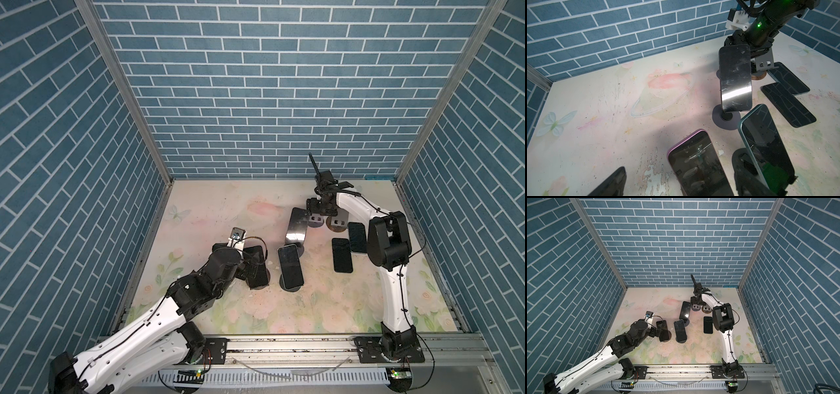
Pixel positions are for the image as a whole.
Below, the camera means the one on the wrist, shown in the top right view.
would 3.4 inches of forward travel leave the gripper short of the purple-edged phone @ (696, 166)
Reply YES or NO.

NO

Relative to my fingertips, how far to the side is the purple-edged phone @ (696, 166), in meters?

right 0.027

